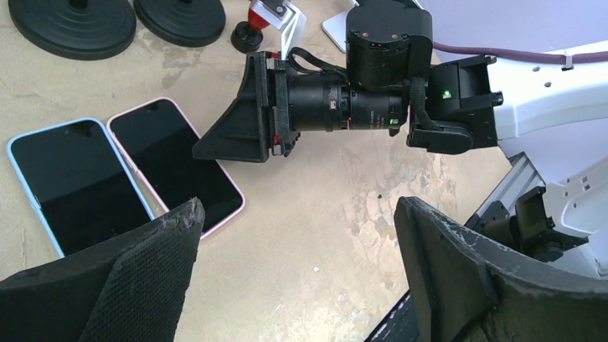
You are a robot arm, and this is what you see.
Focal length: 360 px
### Counting everything to the gripper's right as seen by the camera, is the pink-cased phone one of the things counted? Answer in JSON.
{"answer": "no"}

### Rotating the image by a full turn, which half holds the phone stand located at 72,14, left or right? Answer in JSON.
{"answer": "left"}

### Suppose another picture is butted against this photo's right edge. Is the phone stand located at 72,14 nearer that shared border than the opposite edge? Answer in JSON.
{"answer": "no"}

### After mirroring the image left-to-right, on which side of the gripper, right or left, would the pink-cased phone sit? Answer in JSON.
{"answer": "right"}

